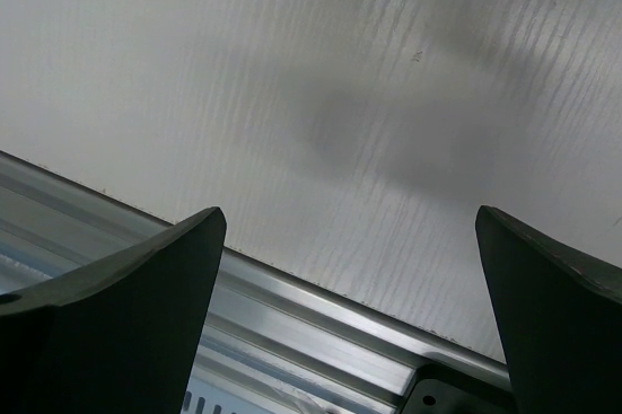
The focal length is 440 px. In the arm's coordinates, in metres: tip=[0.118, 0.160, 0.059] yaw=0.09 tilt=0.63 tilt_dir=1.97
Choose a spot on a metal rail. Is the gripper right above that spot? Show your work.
Metal rail: pixel (306, 332)
Going straight down, the gripper lands at: (374, 176)
Error right in the picture ~ -0.036 m
Error up in the picture ~ -0.089 m
Picture right, in the arm's axes = (cos(yaw), sin(yaw)) = (cos(0.09), sin(0.09)) = (0.996, 0.090)
Picture up, in the arm's axes = (-sin(yaw), cos(yaw)) = (-0.090, 0.996)
Move = error right * picture right + error up * picture up = -0.036 * (0.996, 0.090) + (-0.089) * (-0.090, 0.996) = (-0.028, -0.092) m
New position = tip + move = (0.118, 0.160) + (-0.028, -0.092) = (0.090, 0.068) m
Distance to move = sqrt((-0.028)**2 + (-0.092)**2) = 0.096 m
Lined up (within 0.02 m)? 0.096 >= 0.02, so no
